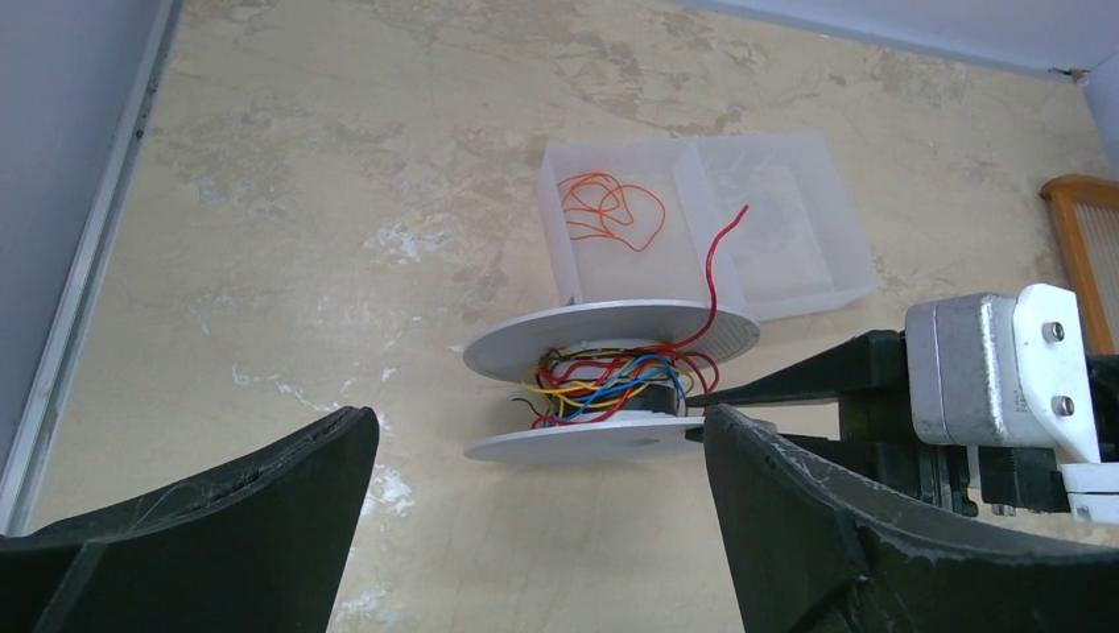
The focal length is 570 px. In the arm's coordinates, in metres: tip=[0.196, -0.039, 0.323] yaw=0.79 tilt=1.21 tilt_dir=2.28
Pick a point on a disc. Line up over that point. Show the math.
Disc: at (651, 317)
Spot straight below the gripper: (470, 498)
Offset right in the picture ~ 0.081 m
Offset up in the picture ~ 0.083 m
Picture right, in the arm's axes = (cos(yaw), sin(yaw)) = (cos(0.79), sin(0.79)) = (0.704, 0.710)
Picture up, in the arm's axes = (-sin(yaw), cos(yaw)) = (-0.710, 0.704)
Move = offset right * picture right + offset up * picture up = 0.081 * (0.704, 0.710) + 0.083 * (-0.710, 0.704) = (-0.002, 0.116) m
Target = tip + move = (0.196, -0.039) + (-0.002, 0.116) = (0.194, 0.077) m
Length of the move = sqrt((-0.002)**2 + 0.116**2) = 0.116 m
Already lined up (within 0.02 m)? 0.116 >= 0.02, so no
